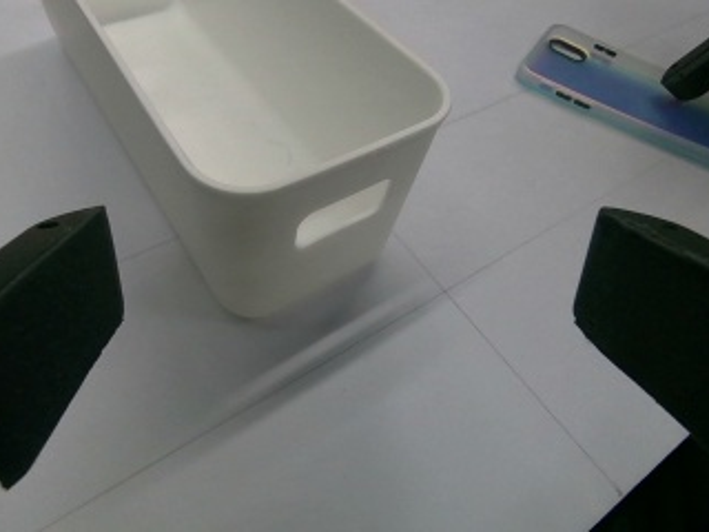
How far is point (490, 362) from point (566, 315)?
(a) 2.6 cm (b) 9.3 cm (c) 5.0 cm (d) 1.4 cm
(c)
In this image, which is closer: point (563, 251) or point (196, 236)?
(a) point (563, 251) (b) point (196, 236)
(b)
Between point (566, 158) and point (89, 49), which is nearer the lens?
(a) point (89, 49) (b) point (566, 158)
(a)
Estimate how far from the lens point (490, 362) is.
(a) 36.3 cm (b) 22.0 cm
(b)
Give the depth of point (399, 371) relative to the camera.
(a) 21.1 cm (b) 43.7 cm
(a)
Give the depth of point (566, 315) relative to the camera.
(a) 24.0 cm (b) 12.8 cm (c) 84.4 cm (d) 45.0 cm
(a)
